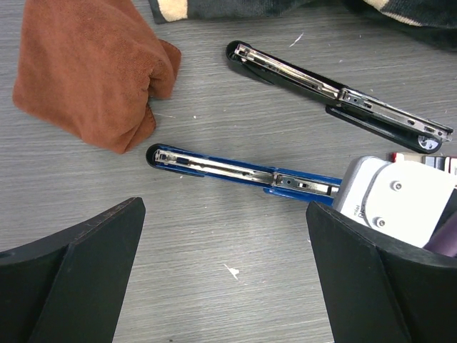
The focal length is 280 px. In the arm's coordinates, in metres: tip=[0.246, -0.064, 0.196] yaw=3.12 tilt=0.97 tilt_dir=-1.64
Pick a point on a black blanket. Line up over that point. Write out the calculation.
Black blanket: pixel (429, 21)
Spot straight below the gripper: (214, 199)
Offset right in the picture ≈ 0.199 m
Offset up in the picture ≈ 0.173 m
Picture right, in the arm's axes = (cos(yaw), sin(yaw)) = (cos(3.12), sin(3.12)) = (-1.000, 0.022)
Picture up, in the arm's axes = (-sin(yaw), cos(yaw)) = (-0.022, -1.000)
Move = offset right * picture right + offset up * picture up = 0.199 * (-1.000, 0.022) + 0.173 * (-0.022, -1.000) = (-0.203, -0.169) m
New position = tip + move = (0.246, -0.064) + (-0.203, -0.169) = (0.043, -0.233) m
Length of the move = sqrt((-0.203)^2 + (-0.169)^2) = 0.264 m
Lined up already (within 0.02 m)? 0.264 >= 0.02, so no
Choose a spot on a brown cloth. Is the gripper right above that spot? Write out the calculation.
Brown cloth: pixel (94, 62)
Spot straight below the gripper: (214, 199)
Offset right in the picture ≈ -0.113 m
Offset up in the picture ≈ 0.123 m
Picture right, in the arm's axes = (cos(yaw), sin(yaw)) = (cos(3.12), sin(3.12)) = (-1.000, 0.022)
Picture up, in the arm's axes = (-sin(yaw), cos(yaw)) = (-0.022, -1.000)
Move = offset right * picture right + offset up * picture up = -0.113 * (-1.000, 0.022) + 0.123 * (-0.022, -1.000) = (0.110, -0.125) m
New position = tip + move = (0.246, -0.064) + (0.110, -0.125) = (0.356, -0.189) m
Length of the move = sqrt(0.110^2 + (-0.125)^2) = 0.167 m
Lined up (within 0.02 m)? 0.167 >= 0.02, so no
